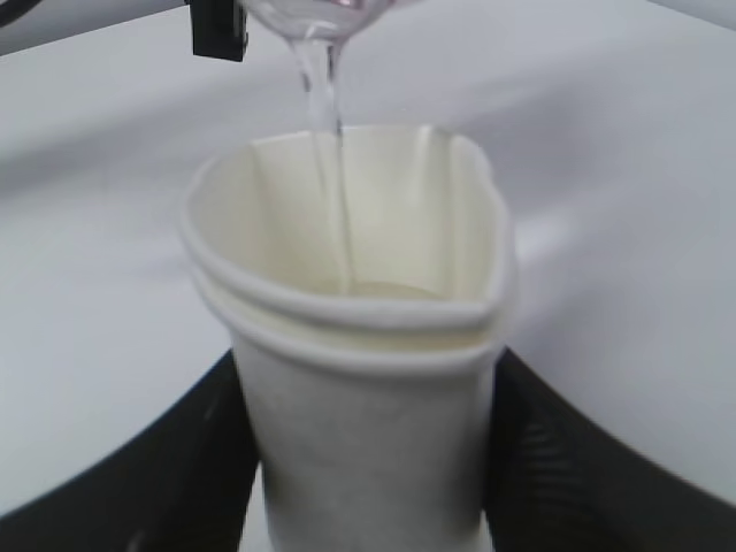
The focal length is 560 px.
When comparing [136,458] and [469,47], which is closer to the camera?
[136,458]

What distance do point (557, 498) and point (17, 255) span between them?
13.10 inches

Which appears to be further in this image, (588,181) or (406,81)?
(406,81)

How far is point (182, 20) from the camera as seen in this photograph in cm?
60.6

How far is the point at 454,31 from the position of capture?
1.565ft

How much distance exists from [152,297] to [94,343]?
0.107 ft

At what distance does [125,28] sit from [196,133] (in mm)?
296

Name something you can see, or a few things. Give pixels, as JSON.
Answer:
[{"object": "cup", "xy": [357, 380]}]

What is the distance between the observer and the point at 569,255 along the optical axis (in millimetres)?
258

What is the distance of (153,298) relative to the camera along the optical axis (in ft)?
0.907

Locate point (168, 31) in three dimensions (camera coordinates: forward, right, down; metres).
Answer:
(0.585, -0.208, -0.230)

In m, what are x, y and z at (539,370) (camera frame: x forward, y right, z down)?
(0.215, 0.064, 0.044)

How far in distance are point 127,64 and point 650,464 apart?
0.558 metres

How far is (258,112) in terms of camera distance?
41.5 cm

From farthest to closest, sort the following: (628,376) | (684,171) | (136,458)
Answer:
(684,171) → (628,376) → (136,458)

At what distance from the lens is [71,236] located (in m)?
0.326

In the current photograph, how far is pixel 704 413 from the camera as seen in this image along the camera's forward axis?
0.634ft

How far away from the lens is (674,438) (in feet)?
0.616
